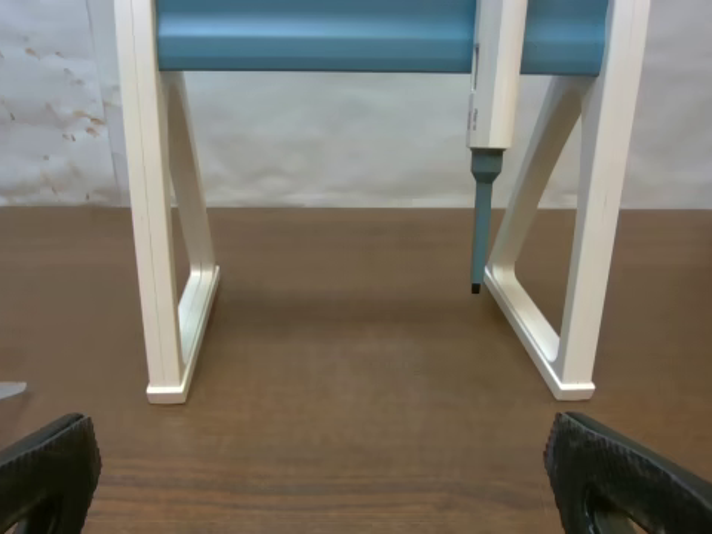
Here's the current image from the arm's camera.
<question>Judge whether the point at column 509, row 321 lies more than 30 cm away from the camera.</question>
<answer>yep</answer>
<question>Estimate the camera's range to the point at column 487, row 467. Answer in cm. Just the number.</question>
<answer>30.0</answer>
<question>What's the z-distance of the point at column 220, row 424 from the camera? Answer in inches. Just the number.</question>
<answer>12.4</answer>
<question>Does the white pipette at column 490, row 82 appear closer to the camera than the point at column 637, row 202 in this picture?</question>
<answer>yep</answer>
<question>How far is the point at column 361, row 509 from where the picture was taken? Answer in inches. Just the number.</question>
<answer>10.6</answer>
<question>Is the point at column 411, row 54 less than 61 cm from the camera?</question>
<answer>yep</answer>
